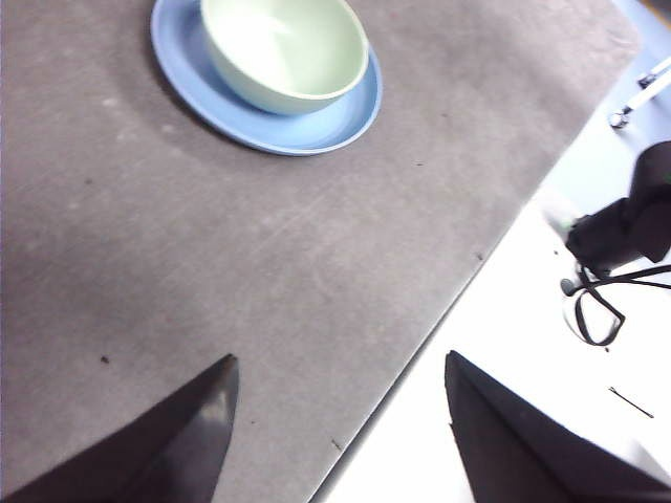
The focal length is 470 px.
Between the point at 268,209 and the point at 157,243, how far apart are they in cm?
8.9

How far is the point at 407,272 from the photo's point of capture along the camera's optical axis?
41.1 centimetres

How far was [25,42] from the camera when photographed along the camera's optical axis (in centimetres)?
34.7

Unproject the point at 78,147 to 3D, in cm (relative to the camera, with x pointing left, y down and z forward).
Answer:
(18.4, -7.3, 33.3)

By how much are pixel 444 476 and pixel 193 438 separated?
12.12 inches

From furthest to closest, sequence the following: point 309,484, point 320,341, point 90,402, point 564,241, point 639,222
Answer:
point 564,241 > point 639,222 > point 320,341 > point 309,484 > point 90,402

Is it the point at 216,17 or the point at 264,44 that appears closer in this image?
the point at 216,17

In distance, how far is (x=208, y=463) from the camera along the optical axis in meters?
0.100

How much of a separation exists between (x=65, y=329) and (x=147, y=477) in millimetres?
251

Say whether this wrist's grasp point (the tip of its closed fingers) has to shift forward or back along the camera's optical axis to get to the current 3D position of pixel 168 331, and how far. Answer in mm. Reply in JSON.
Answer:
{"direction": "forward", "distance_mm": 189}

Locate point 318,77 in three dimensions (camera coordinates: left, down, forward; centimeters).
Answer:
(2.3, -16.3, 44.2)

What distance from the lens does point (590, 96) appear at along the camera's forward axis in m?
0.653

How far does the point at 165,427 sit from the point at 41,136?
31.6cm

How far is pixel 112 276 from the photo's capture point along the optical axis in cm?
31.1

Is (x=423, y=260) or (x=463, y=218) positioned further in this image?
(x=463, y=218)

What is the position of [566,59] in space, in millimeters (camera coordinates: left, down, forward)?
(-310, -268, 665)

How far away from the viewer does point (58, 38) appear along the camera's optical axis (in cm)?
35.9

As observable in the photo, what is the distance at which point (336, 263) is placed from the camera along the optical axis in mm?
386

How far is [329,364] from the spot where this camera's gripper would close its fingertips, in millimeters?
233

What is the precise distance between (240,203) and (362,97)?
0.549 ft

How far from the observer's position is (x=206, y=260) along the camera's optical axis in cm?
34.1

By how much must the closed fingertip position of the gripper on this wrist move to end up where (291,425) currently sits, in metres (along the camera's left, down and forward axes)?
(0.036, 0.088, 0.198)

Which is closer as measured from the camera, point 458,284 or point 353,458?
point 353,458

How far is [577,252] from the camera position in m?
0.497

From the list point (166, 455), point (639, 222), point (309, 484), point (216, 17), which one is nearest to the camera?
point (166, 455)

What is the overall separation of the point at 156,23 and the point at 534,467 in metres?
0.404

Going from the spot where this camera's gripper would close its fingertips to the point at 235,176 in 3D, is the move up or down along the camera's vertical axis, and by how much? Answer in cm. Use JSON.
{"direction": "up", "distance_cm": 9.0}
